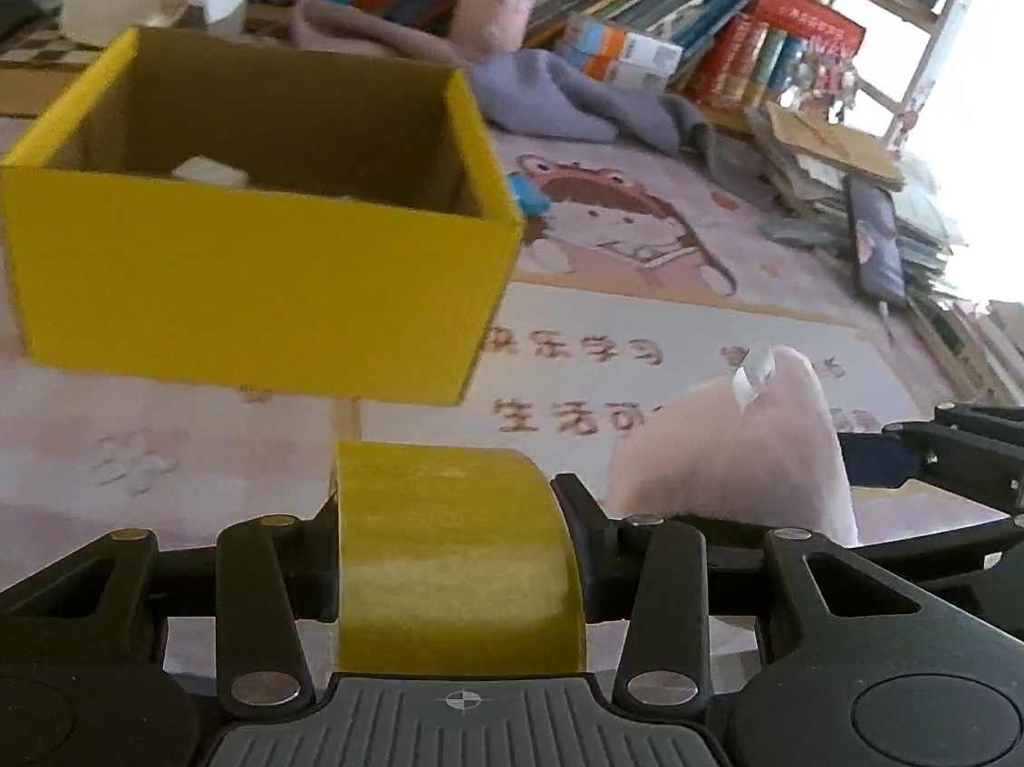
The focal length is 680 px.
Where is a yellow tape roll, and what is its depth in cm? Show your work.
Pixel: (456, 563)
Edges: (338, 559), (576, 560)
Span in pixels = √((576 − 338)² + (560 − 559)²) = 238 px
Actual span ≈ 3.2 cm
Distance from the camera = focal length × actual span / span in pixels = 680 × 3.2 / 238 = 9.1 cm
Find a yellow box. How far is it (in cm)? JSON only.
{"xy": [256, 282], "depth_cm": 29.0}
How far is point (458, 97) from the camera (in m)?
0.42
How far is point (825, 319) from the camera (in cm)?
57.7
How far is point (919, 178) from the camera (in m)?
0.81
